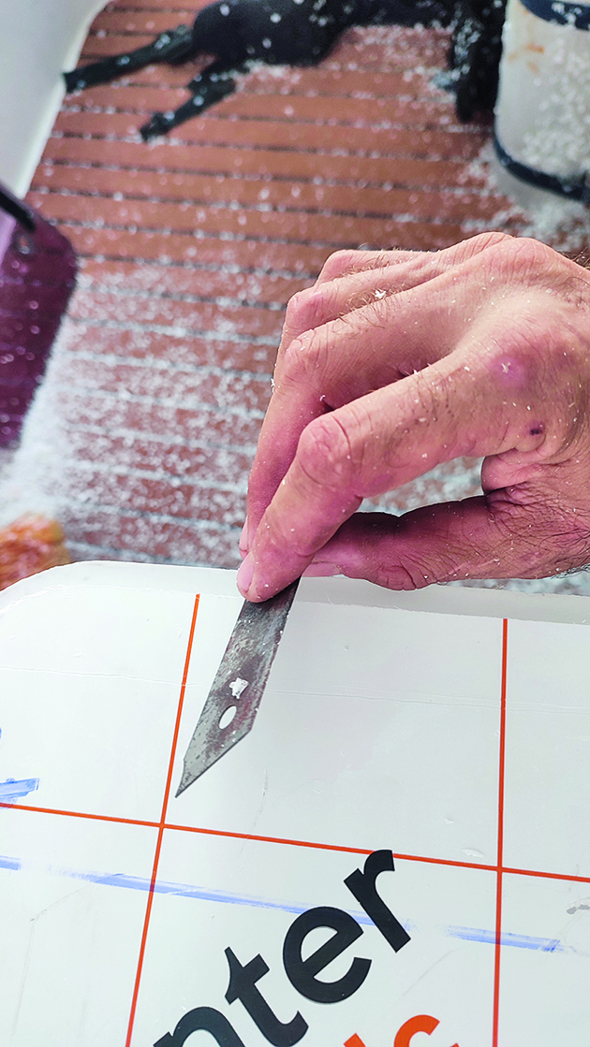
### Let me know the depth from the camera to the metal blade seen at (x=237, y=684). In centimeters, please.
The camera sees the metal blade seen at (x=237, y=684) at a depth of 33.9 centimeters.

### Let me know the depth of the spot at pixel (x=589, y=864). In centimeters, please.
The camera sees the spot at pixel (x=589, y=864) at a depth of 32.8 centimeters.

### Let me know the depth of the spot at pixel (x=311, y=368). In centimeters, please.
The camera sees the spot at pixel (x=311, y=368) at a depth of 34.7 centimeters.

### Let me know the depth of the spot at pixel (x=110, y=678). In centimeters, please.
The camera sees the spot at pixel (x=110, y=678) at a depth of 36.0 centimeters.

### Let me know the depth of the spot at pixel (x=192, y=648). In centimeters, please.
The camera sees the spot at pixel (x=192, y=648) at a depth of 36.2 centimeters.

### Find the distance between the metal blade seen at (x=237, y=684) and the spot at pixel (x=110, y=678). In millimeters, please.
As the crow flies, the metal blade seen at (x=237, y=684) to the spot at pixel (x=110, y=678) is 49 millimeters.

